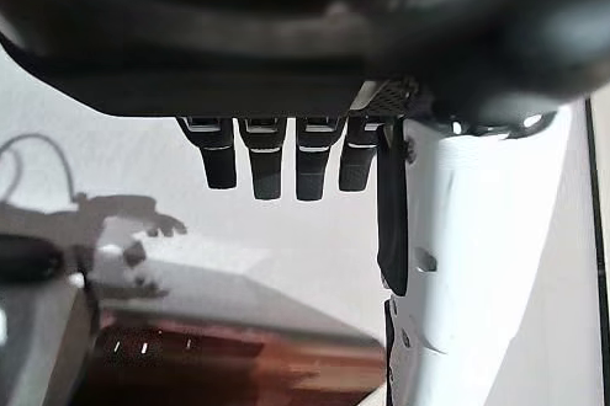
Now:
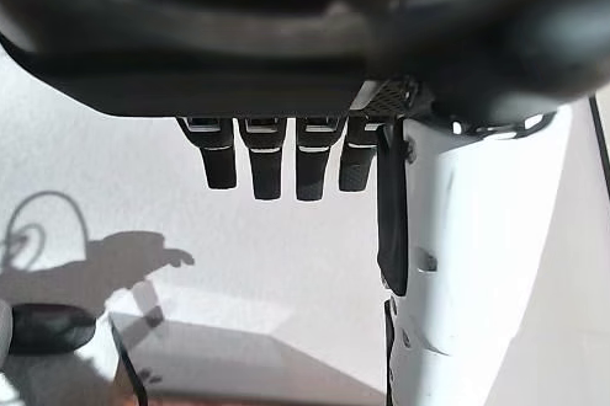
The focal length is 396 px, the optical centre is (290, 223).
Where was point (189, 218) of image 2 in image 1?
[160, 154]
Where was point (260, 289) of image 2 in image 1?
[234, 231]
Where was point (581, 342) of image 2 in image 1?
[546, 294]
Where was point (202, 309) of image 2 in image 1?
[174, 247]
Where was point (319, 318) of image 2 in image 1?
[293, 261]
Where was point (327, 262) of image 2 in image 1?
[303, 207]
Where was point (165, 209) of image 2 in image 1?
[135, 144]
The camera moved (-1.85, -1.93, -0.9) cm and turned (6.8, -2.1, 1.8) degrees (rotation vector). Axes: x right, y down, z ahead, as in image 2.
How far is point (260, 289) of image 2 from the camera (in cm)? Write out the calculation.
Match in image 1: (234, 231)
Lens distortion: small
Corrected for the turn = (234, 231) rotated by (-6.8, 2.1, -1.8) degrees = (249, 280)
Parallax in x = 249 - 260 = -11 px
Pixels from centre = 249 - 290 = -41 px
Depth = (focal length * move right - pixels from centre * move ahead) / parallax = (396 * (-1.85) - (-41) * (-0.9)) / (-11) = (-732.6 - 36.9) / (-11) = -769.5 / (-11) = 70.0 cm
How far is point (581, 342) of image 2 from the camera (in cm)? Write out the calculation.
Match in image 1: (546, 294)
Lens distortion: small
Corrected for the turn = (546, 294) rotated by (-6.8, 2.1, -1.8) degrees = (578, 337)
Parallax in y = 337 - 342 = -5 px, too small to triangulate
Depth ≈ 123.7 cm
